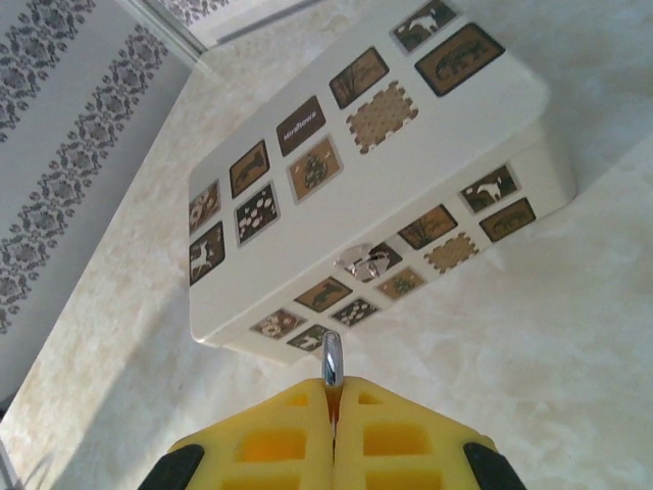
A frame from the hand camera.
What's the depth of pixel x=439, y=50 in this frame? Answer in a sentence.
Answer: Seen from the camera, pixel x=439, y=50 lies at a depth of 9.0 inches.
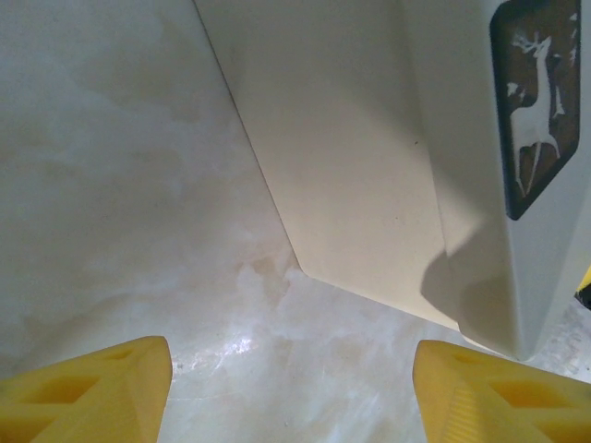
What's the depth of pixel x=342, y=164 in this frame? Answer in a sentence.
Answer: Seen from the camera, pixel x=342, y=164 lies at a depth of 3.8 inches.
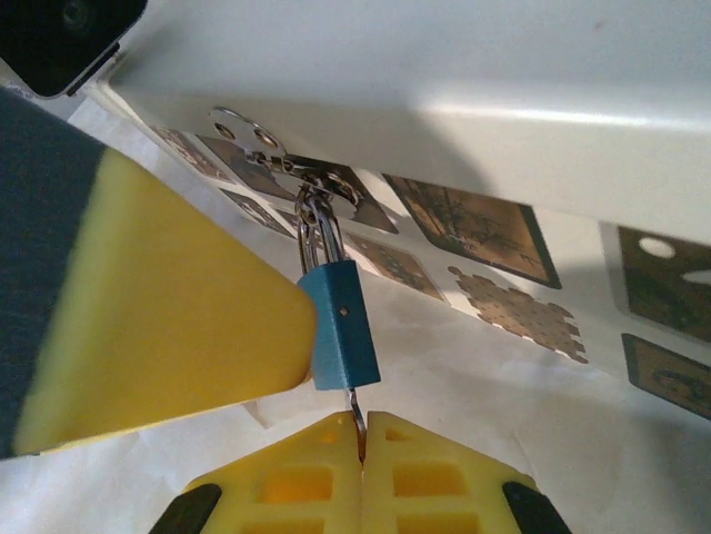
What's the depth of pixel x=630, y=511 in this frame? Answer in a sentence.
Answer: Seen from the camera, pixel x=630, y=511 lies at a depth of 3.3 inches.
